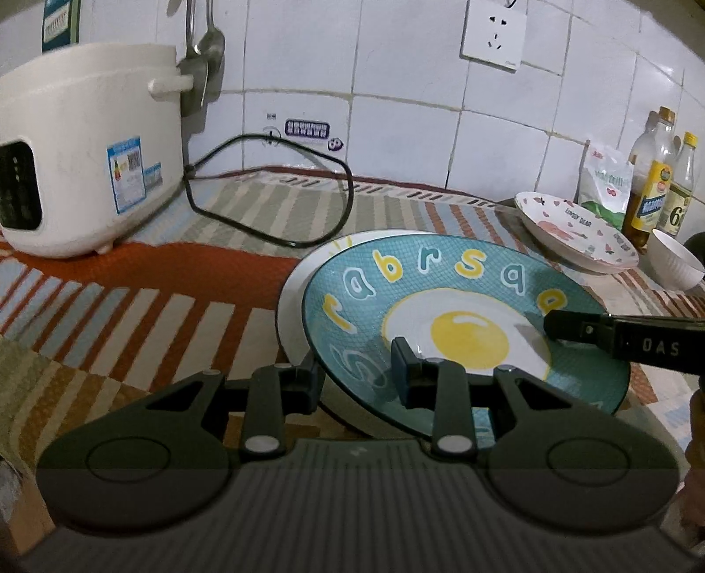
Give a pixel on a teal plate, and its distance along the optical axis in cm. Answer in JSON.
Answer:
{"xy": [441, 282], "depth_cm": 23.6}

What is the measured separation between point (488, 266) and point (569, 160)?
34.9cm

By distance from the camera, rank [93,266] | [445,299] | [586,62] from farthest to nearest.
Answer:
[586,62] > [93,266] > [445,299]

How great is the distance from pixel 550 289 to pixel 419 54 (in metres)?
0.335

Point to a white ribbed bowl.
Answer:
(674,265)

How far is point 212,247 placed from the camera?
0.949 feet

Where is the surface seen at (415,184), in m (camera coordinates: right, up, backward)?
(0.086, 0.128, -0.459)

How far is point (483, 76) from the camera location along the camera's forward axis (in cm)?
36.8

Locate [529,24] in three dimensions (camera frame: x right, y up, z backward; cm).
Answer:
(24.2, 34.6, -31.0)

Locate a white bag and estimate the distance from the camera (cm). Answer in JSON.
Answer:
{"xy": [606, 181], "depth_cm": 41.2}

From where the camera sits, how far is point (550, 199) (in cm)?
44.0

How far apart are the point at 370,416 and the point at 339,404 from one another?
0.015 metres

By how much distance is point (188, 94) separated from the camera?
0.352 metres

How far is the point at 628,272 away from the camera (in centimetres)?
34.6

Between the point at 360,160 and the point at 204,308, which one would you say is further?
the point at 360,160

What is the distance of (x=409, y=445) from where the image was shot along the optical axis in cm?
6.1

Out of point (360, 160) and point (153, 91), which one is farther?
point (360, 160)

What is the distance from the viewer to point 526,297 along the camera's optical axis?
226mm

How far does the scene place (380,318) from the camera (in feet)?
0.664

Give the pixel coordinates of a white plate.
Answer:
(295, 291)

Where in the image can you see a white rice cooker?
[84, 146]

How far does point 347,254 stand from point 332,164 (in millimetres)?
277
